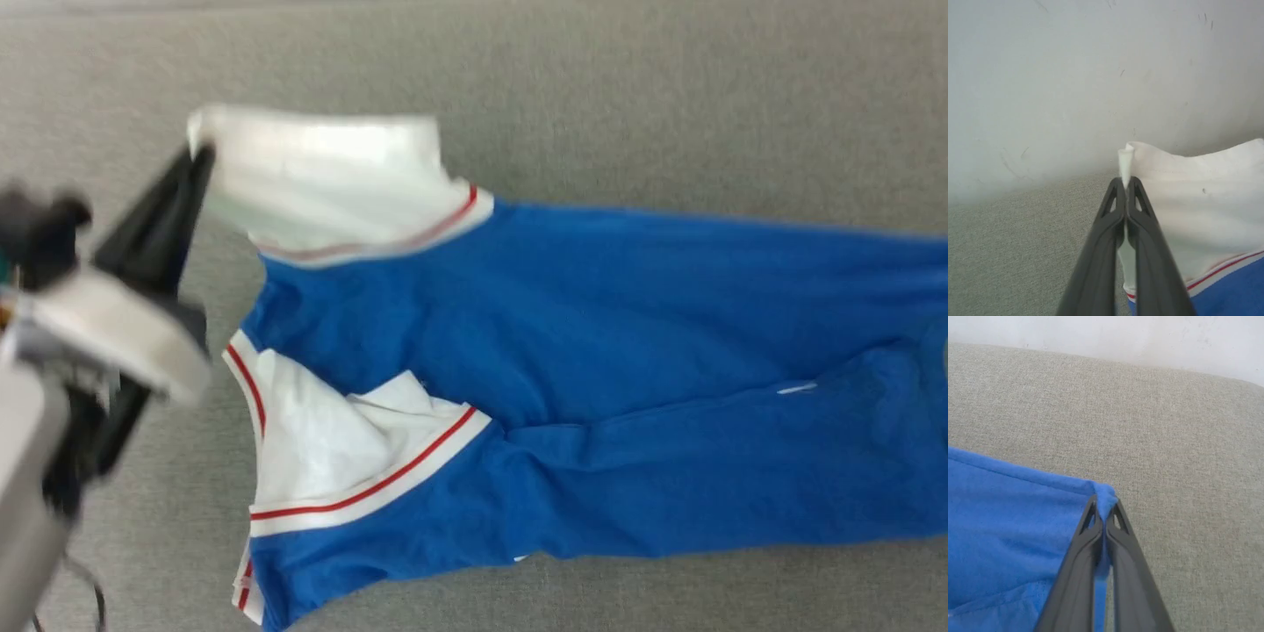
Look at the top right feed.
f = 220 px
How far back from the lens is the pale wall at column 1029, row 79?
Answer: Around 368 millimetres.
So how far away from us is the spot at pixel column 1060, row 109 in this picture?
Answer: The depth is 411 millimetres.
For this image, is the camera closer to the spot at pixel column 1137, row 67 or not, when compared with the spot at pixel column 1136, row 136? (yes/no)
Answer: yes
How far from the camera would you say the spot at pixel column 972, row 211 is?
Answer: It's about 320 millimetres away.
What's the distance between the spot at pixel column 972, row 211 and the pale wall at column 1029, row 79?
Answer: roughly 215 millimetres
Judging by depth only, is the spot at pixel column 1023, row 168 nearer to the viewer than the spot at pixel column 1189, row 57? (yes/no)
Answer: no
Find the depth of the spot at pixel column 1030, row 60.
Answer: I'd estimate 351 millimetres.
